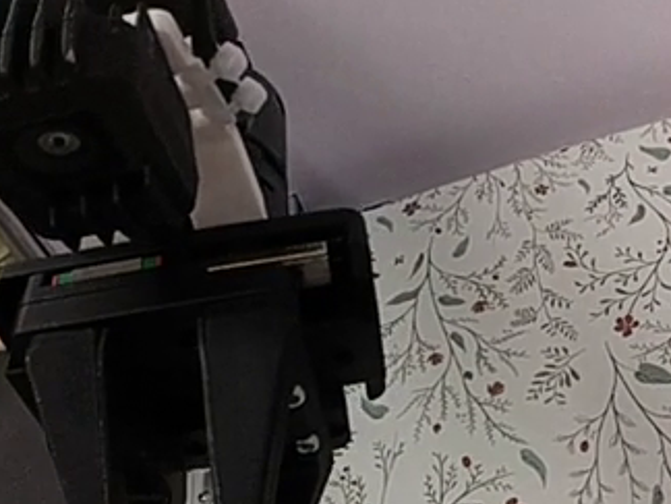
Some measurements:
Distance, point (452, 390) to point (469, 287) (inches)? roughly 4 inches
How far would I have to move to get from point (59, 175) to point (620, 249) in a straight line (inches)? That's roughly 19 inches.
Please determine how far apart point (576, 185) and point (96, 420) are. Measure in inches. Approximately 21 inches.
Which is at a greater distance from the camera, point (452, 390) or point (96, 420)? Point (452, 390) is further.
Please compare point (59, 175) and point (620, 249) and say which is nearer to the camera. Point (59, 175).
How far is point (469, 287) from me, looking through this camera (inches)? That's 22 inches.
